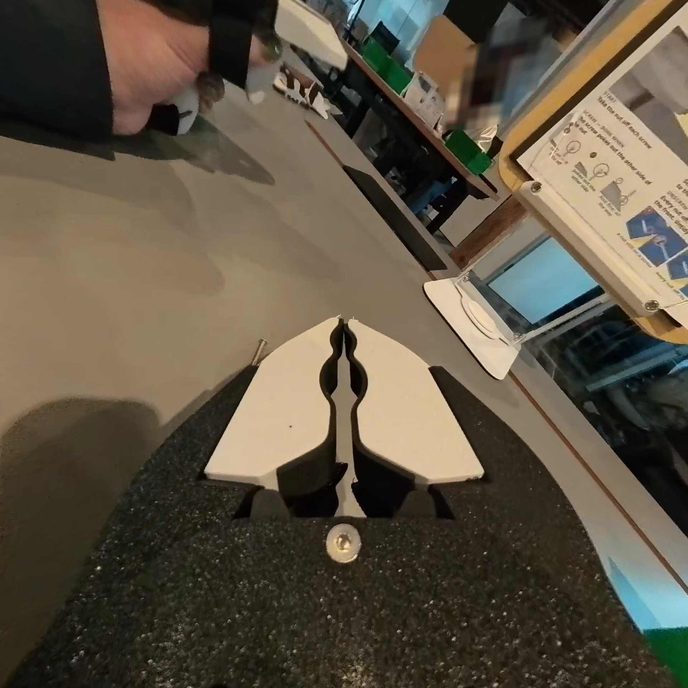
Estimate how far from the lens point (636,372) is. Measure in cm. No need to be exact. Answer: 241 centimeters
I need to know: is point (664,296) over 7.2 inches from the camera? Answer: yes
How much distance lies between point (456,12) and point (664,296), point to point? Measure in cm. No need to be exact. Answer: 198 centimeters
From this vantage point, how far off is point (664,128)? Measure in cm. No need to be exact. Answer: 32 centimeters
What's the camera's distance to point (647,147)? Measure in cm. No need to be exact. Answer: 32 centimeters
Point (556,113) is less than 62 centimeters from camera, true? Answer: yes
